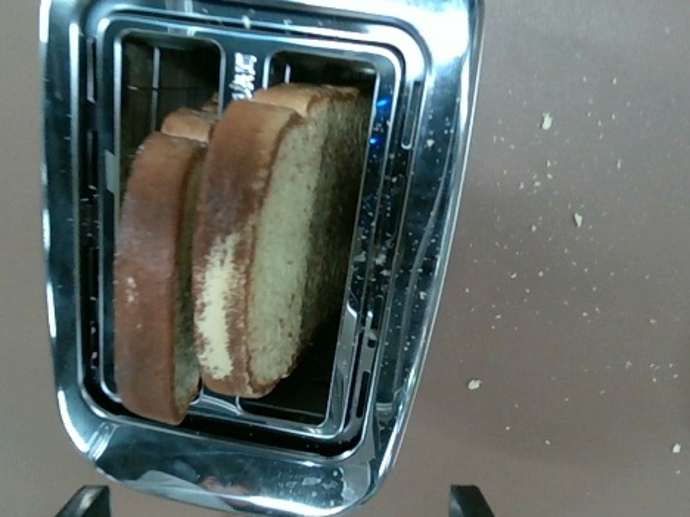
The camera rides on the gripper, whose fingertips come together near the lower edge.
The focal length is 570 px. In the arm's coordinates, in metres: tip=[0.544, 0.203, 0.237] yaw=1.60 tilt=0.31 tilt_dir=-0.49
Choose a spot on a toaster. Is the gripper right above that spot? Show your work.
Toaster: at (164, 16)
Spot straight below the gripper: (322, 369)
Gap right in the image ≈ -0.049 m
Gap up in the image ≈ 0.133 m
Image right, in the arm's axes = (cos(yaw), sin(yaw)) = (cos(1.60), sin(1.60)) = (-0.029, 1.000)
Image up, in the arm's axes = (-sin(yaw), cos(yaw)) = (-1.000, -0.029)
Move = gap right × image right + gap up × image up = -0.049 × (-0.029, 1.000) + 0.133 × (-1.000, -0.029) = (-0.132, -0.053) m
Goal = tip + move = (0.544, 0.203) + (-0.132, -0.053) = (0.412, 0.150) m
Distance to move = √((-0.132)² + (-0.053)²) = 0.142 m
Lined up (within 0.02 m)? 0.142 ≥ 0.02, so no
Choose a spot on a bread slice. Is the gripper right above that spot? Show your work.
Bread slice: at (279, 187)
Spot straight below the gripper: (322, 369)
Gap right in the image ≈ -0.006 m
Gap up in the image ≈ 0.083 m
Image right, in the arm's axes = (cos(yaw), sin(yaw)) = (cos(1.60), sin(1.60)) = (-0.029, 1.000)
Image up, in the arm's axes = (-sin(yaw), cos(yaw)) = (-1.000, -0.029)
Move = gap right × image right + gap up × image up = -0.006 × (-0.029, 1.000) + 0.083 × (-1.000, -0.029) = (-0.083, -0.008) m
Goal = tip + move = (0.544, 0.203) + (-0.083, -0.008) = (0.461, 0.195) m
Distance to move = √((-0.083)² + (-0.008)²) = 0.083 m
Lined up (within 0.02 m)? 0.083 ≥ 0.02, so no
